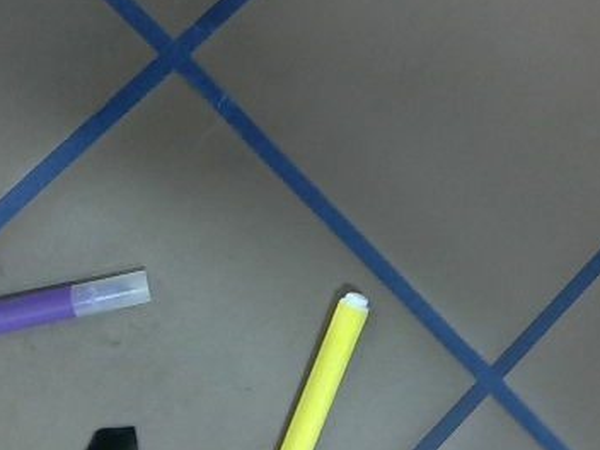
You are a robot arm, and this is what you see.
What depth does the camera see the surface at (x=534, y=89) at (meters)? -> approximately 0.42 m
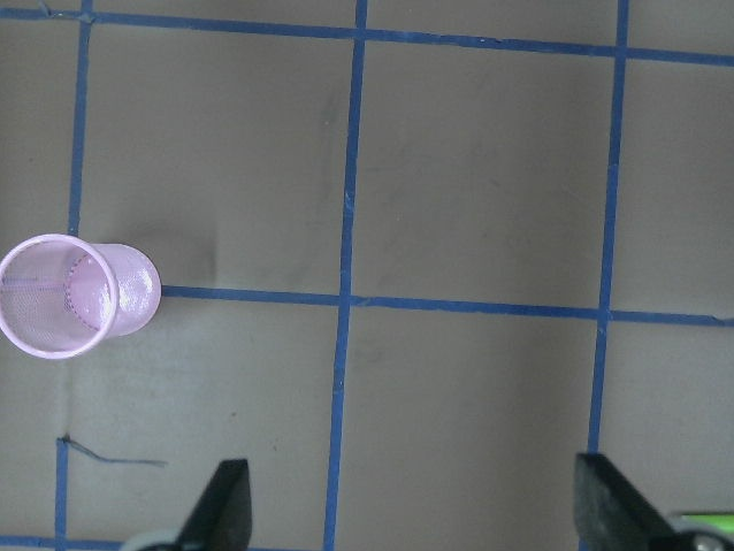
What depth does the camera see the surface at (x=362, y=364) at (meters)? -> approximately 0.49 m
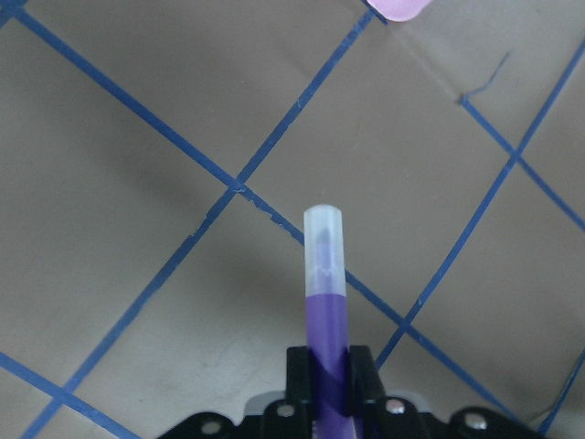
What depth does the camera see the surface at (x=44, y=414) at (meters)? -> approximately 0.37 m
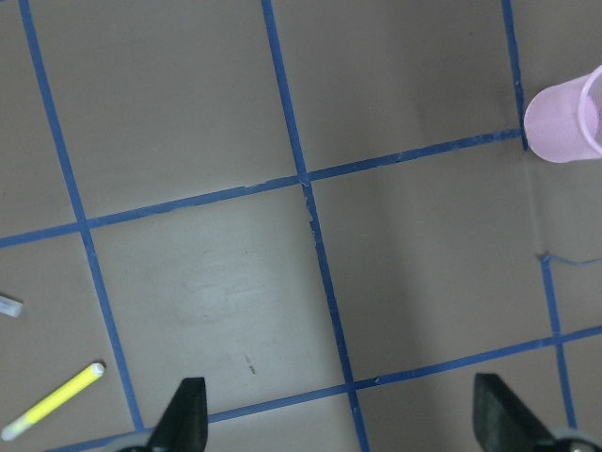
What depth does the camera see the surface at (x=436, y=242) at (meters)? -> approximately 0.48 m
